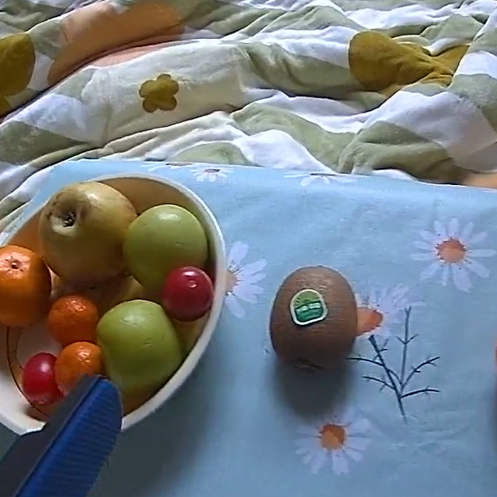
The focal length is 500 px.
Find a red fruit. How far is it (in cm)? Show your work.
Location: (188, 290)
Edge pixels: (187, 266), (187, 321)
Apparent size = 321 - 266 = 55 px
Actual size ≈ 3.0 cm
Depth = focal length · actual size / apparent size = 500 · 3.0 / 55 = 27.3 cm
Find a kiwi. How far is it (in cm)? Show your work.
Location: (313, 309)
Edge pixels: (313, 267), (313, 368)
Apparent size = 368 - 267 = 101 px
Actual size ≈ 5.7 cm
Depth = focal length · actual size / apparent size = 500 · 5.7 / 101 = 28.2 cm
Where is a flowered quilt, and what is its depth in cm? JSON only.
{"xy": [327, 42], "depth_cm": 70.4}
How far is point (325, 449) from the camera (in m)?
0.253
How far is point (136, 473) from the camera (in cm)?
25.3
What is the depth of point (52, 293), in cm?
32.3
